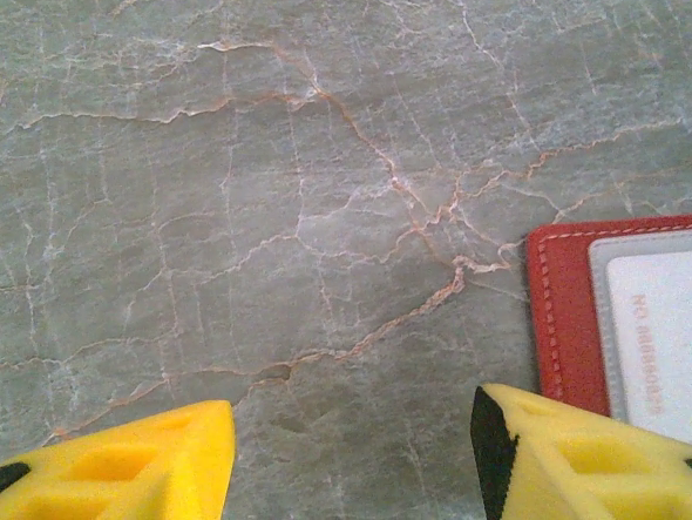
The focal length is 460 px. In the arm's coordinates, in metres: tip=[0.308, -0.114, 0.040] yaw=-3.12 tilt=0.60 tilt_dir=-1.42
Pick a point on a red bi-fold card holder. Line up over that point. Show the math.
Red bi-fold card holder: at (561, 282)
Spot straight below the gripper: (364, 385)
Offset right in the image ≈ 0.052 m
Offset up in the image ≈ 0.026 m
Image right, in the arm's axes = (cos(yaw), sin(yaw)) = (cos(-3.12), sin(-3.12)) = (-1.000, -0.022)
Image up, in the arm's axes = (-sin(yaw), cos(yaw)) = (0.022, -1.000)
Move = offset right × image right + offset up × image up = 0.052 × (-1.000, -0.022) + 0.026 × (0.022, -1.000) = (-0.051, -0.027) m
New position = tip + move = (0.308, -0.114) + (-0.051, -0.027) = (0.257, -0.141) m
Distance to move = √((-0.051)² + (-0.027)²) = 0.058 m
Lined up to begin with (within 0.02 m)? 0.058 ≥ 0.02, so no
